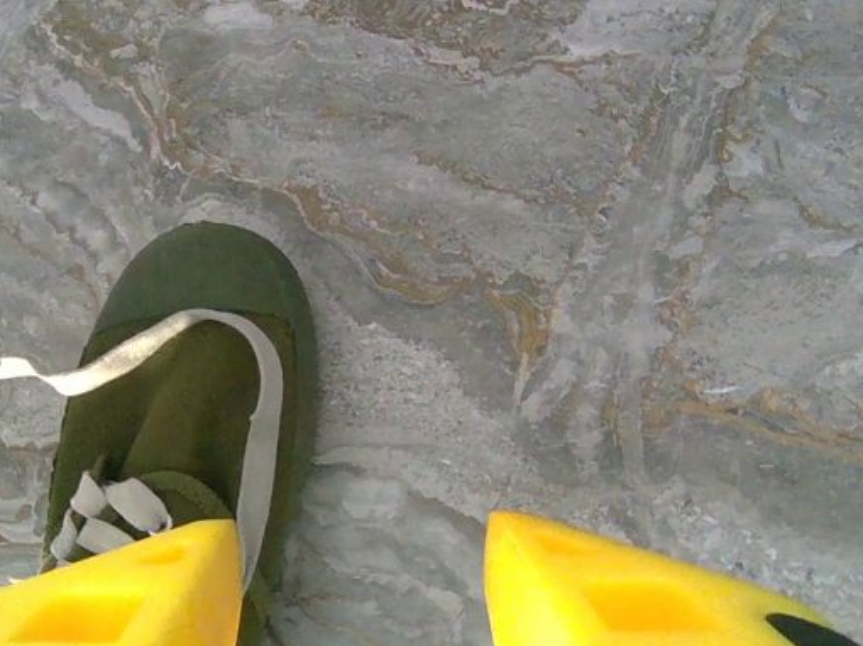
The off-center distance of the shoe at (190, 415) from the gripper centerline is 0.06 metres to the left.
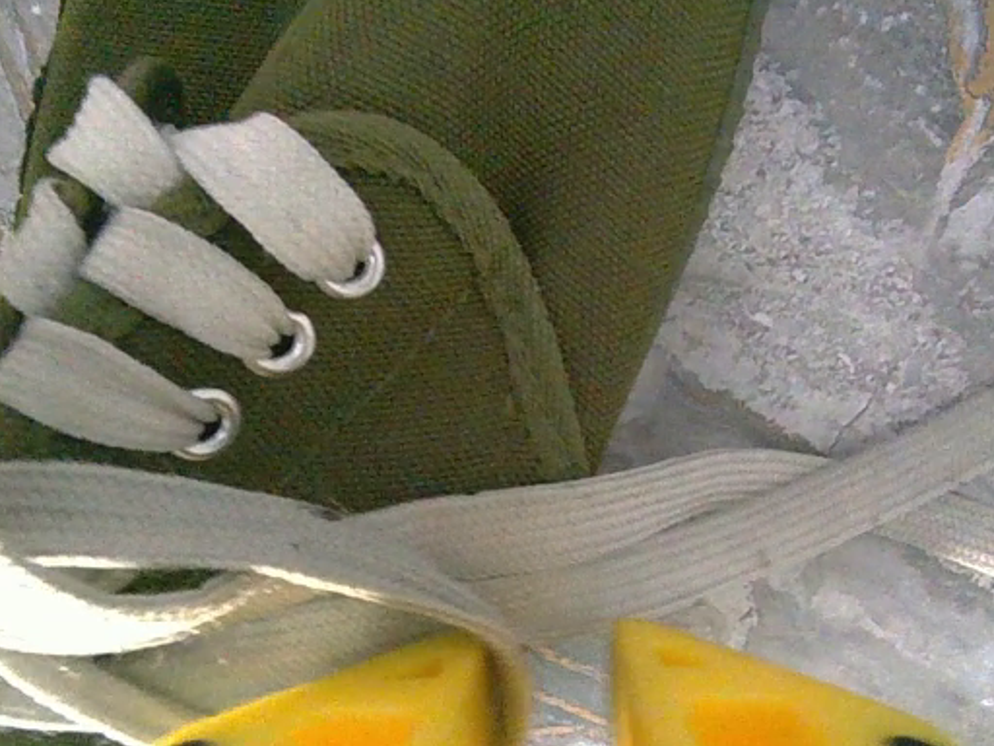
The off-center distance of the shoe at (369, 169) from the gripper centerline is 0.02 metres to the left.
